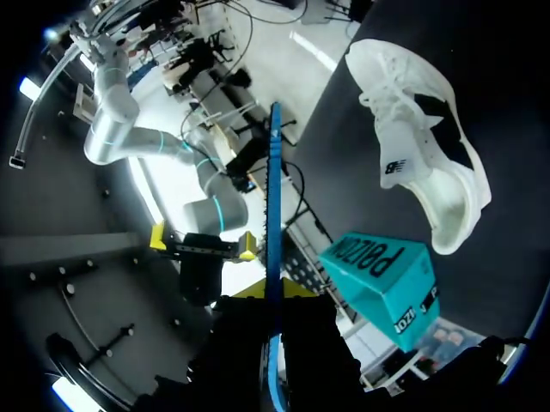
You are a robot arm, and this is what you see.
The camera sees point (371,200) at a depth of 0.4 m.
From where the picture was taken, point (201,79) is about 3.2 m away.
How much farther point (174,329) is than point (405,338) from the camera: 1.9 m.
The direct distance between point (201,79) and point (408,277) works out to 4.7 m.
Point (174,329) and point (235,127) are 3.8 m apart.
The range from the camera to point (235,127) is 3.1 m.
